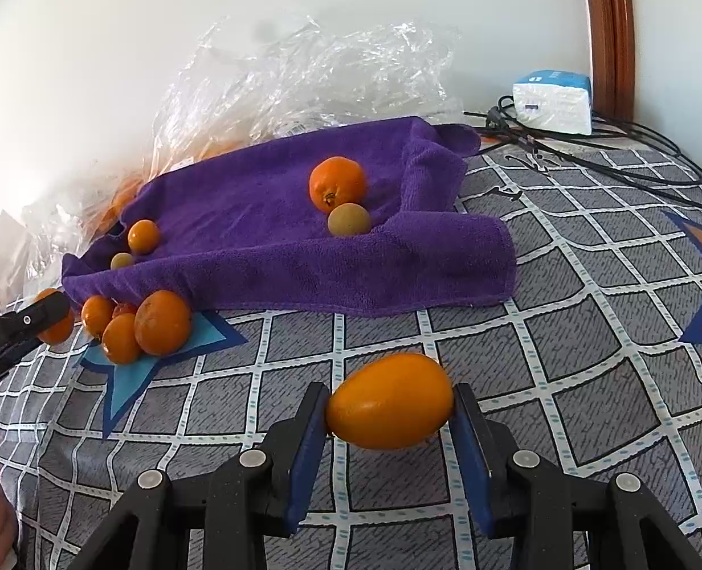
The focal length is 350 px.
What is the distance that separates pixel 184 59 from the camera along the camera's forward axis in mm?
405

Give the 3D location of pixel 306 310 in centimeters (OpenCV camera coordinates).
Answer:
(-2.4, 1.4, 19.3)

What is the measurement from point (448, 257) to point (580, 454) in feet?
0.335

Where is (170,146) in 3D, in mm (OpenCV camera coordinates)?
(-264, -200, 430)

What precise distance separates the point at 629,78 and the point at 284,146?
50.6cm

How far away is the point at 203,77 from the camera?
1.236 feet

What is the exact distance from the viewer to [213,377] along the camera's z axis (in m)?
0.174

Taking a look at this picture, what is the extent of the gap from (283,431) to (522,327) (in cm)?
11.2

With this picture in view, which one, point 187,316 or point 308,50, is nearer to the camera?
point 187,316

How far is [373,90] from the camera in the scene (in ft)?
1.261

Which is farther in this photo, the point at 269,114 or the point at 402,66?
the point at 269,114

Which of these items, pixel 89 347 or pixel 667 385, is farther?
pixel 89 347

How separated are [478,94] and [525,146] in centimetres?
20.4

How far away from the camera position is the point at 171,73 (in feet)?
1.365

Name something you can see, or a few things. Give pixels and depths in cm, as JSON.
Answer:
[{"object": "purple towel", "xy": [268, 233], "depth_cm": 26.1}, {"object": "oval orange fruit", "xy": [390, 400], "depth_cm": 9.4}]

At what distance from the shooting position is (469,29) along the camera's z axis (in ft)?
1.235

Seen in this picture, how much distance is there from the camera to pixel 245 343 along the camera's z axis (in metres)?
0.188

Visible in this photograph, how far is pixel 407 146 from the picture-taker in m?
0.251
